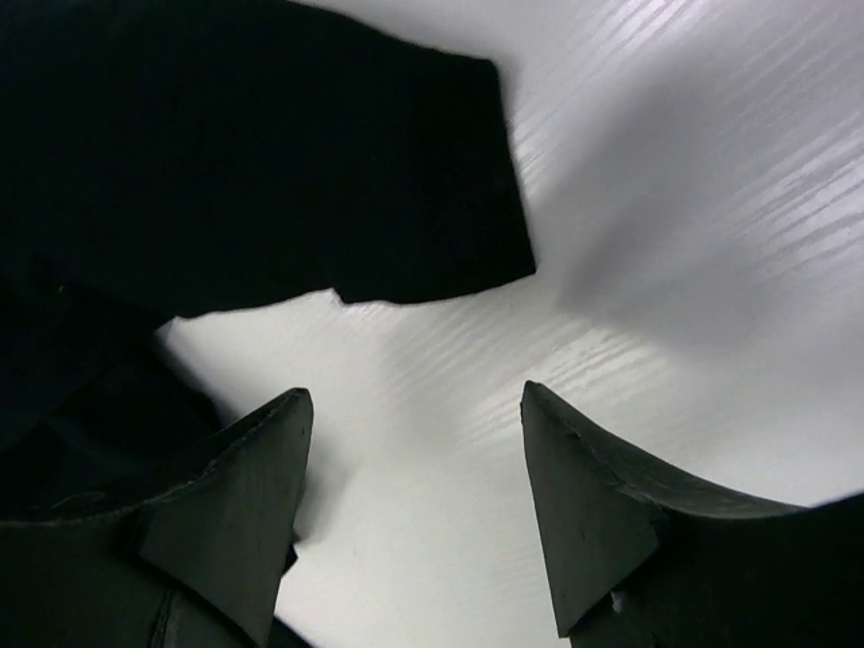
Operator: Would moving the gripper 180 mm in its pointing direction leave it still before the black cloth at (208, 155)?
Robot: No.
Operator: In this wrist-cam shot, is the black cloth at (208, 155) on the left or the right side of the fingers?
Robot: Easy: left.
